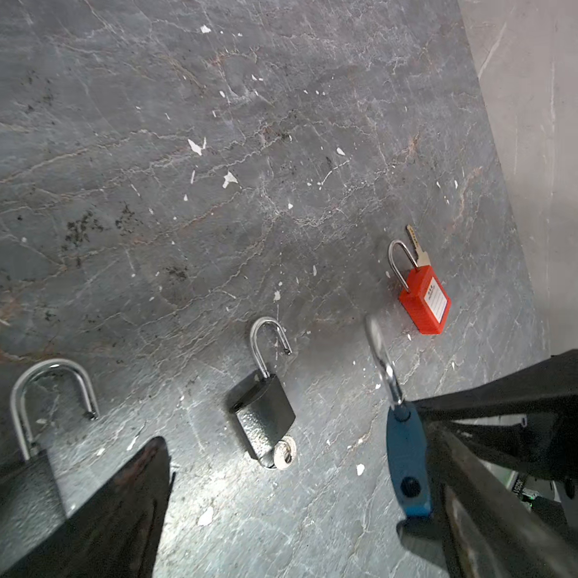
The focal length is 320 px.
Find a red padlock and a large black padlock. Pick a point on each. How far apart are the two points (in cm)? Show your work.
Red padlock: at (423, 297), depth ≈ 27.7 cm
Large black padlock: at (262, 410), depth ≈ 17.3 cm
Gap across the image ≈ 13.4 cm
Depth gap = 27.7 − 17.3 = 10.4 cm
Straight-line distance = √(gap across the image² + depth gap²) = √(13.4² + 10.4²) = 17.0 cm
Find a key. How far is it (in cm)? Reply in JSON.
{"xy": [423, 259], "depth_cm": 32.0}
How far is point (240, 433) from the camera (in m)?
0.176
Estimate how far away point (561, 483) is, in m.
0.148
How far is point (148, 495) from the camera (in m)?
0.080
